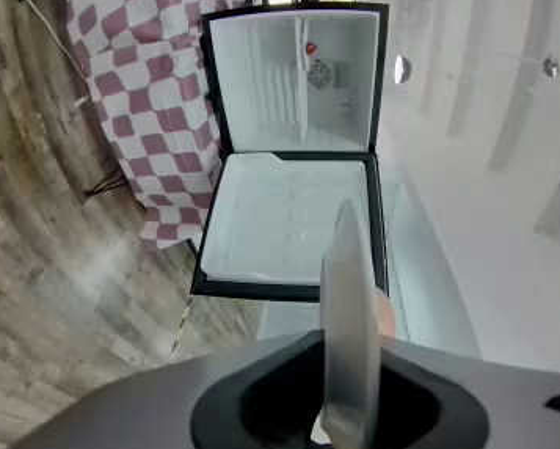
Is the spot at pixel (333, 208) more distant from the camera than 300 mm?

Yes

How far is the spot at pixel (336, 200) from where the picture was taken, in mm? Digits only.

594

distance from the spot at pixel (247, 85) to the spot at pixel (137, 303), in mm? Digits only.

1356

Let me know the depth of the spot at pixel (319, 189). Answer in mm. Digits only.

617

